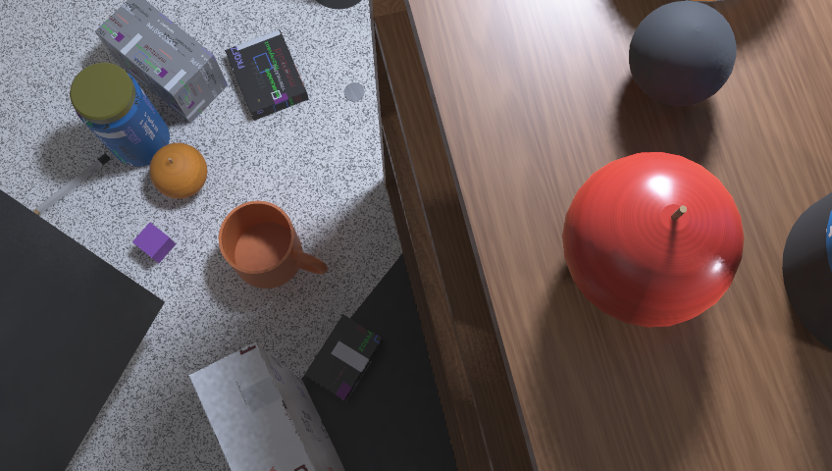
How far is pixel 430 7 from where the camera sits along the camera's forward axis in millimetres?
397

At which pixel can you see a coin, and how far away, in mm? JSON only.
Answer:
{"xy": [354, 91], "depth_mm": 1010}

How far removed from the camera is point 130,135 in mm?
900

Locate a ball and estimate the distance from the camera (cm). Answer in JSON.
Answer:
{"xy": [682, 53], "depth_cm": 34.7}

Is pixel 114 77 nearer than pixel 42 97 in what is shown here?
Yes

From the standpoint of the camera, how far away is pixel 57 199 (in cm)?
96.9

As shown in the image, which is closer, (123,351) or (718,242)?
(718,242)

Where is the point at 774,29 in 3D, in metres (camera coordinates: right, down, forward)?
(0.163, -0.093, 0.395)

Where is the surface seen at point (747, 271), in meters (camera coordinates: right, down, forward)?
(0.139, 0.015, 0.366)

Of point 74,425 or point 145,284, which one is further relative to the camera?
point 145,284

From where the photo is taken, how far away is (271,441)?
0.620 meters

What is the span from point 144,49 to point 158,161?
12.2 centimetres

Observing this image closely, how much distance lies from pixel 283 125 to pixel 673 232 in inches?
29.38

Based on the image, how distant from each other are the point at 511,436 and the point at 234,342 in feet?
1.565

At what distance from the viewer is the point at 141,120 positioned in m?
0.896

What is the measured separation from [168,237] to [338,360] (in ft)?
0.746

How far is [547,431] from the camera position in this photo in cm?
34.9

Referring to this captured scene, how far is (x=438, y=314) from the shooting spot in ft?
2.429

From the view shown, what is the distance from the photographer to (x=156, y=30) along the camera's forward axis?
3.093 feet
